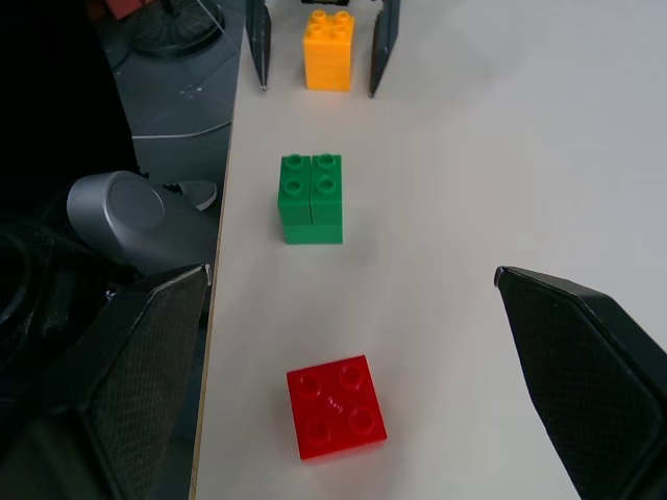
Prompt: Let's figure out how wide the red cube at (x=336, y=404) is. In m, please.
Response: 0.030 meters

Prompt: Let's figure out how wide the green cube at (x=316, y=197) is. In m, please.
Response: 0.030 meters

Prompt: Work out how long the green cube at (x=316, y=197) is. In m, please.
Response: 0.045 meters

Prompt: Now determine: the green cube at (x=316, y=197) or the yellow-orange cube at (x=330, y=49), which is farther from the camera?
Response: the yellow-orange cube

